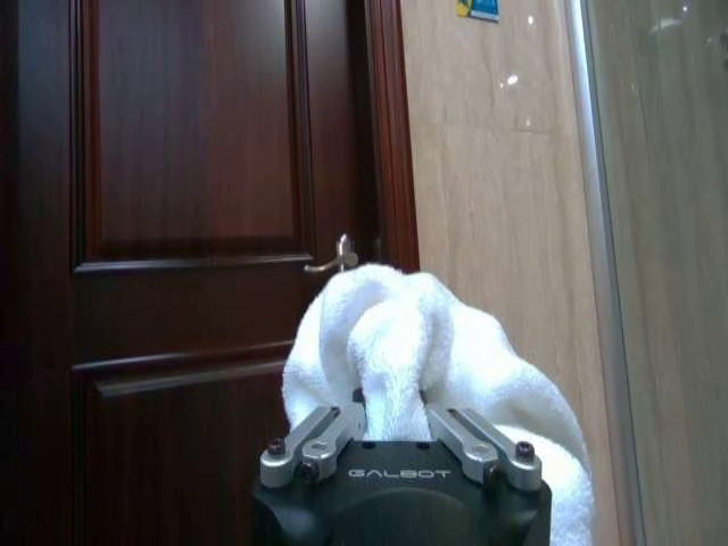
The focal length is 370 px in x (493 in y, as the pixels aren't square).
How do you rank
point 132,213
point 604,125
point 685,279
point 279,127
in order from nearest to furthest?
point 132,213
point 279,127
point 604,125
point 685,279

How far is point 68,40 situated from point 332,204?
0.556 m

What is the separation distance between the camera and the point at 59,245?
68.4 cm

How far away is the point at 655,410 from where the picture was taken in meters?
0.930

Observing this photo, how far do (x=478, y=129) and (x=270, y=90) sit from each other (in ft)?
1.582

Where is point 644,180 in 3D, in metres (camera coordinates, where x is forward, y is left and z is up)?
(1.024, -0.769, 0.202)

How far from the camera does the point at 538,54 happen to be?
0.951m

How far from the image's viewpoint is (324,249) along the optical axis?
83.4 cm

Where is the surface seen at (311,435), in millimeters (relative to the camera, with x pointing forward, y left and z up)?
(153, 23, -48)

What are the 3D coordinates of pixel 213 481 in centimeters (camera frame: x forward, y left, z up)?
(73.2, 30.0, -30.1)

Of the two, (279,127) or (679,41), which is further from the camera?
(679,41)

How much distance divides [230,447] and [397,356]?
655 mm

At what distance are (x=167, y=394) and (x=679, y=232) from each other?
54.12 inches

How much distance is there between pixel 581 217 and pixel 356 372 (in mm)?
930

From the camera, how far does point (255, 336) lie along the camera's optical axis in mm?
772

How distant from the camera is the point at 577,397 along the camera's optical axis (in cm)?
89.2

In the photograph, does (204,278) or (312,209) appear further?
(312,209)

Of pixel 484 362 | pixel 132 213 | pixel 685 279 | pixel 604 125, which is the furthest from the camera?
pixel 685 279

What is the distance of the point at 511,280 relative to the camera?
86.3 cm

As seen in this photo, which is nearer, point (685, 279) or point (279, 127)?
point (279, 127)

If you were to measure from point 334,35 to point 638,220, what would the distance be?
0.868 m

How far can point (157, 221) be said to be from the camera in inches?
29.02

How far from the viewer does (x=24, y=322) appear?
0.654 metres
